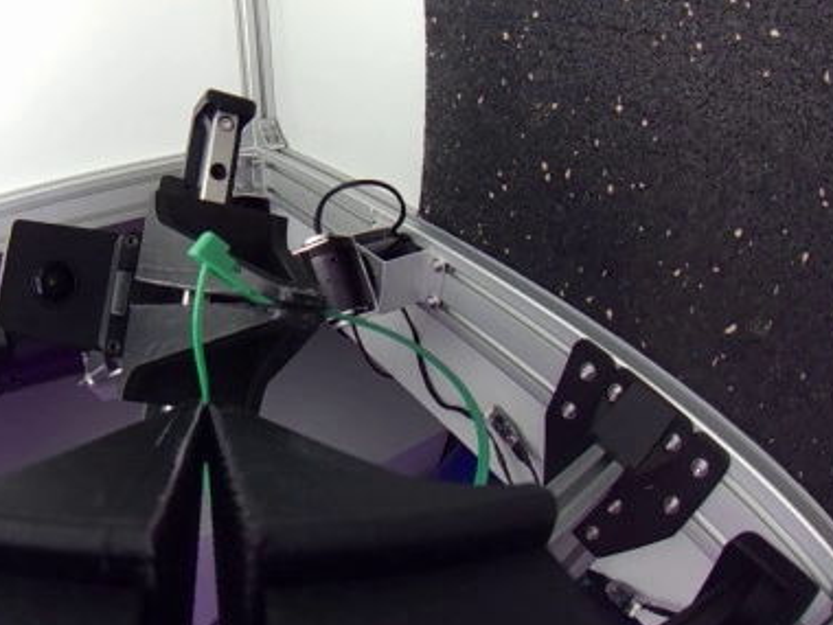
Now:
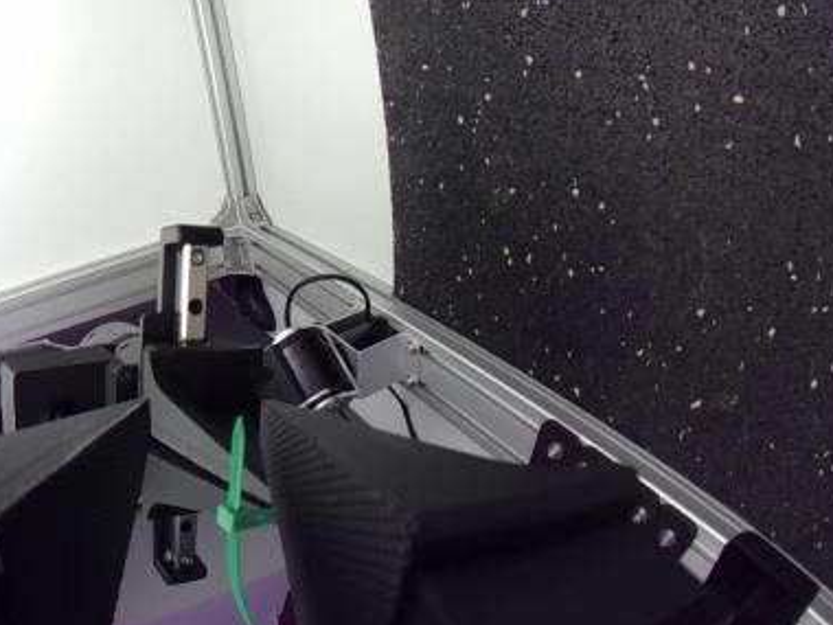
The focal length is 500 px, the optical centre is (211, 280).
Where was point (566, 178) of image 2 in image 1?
[610, 95]
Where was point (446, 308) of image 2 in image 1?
[474, 226]
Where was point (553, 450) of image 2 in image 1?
[586, 371]
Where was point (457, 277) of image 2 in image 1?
[489, 194]
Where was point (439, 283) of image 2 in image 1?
[469, 201]
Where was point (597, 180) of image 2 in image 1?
[641, 98]
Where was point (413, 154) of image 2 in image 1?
[452, 69]
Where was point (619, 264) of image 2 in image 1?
[659, 181]
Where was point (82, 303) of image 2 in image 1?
[87, 210]
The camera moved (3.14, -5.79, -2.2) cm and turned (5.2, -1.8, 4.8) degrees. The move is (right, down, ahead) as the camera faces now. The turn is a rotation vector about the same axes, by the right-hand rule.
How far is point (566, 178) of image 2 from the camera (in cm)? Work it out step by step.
In image 1: (610, 95)
Lens distortion: too large to triangulate
Depth ≈ 26.1 cm
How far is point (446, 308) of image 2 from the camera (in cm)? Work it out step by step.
In image 1: (474, 226)
Lens distortion: too large to triangulate
Depth ≈ 42.5 cm
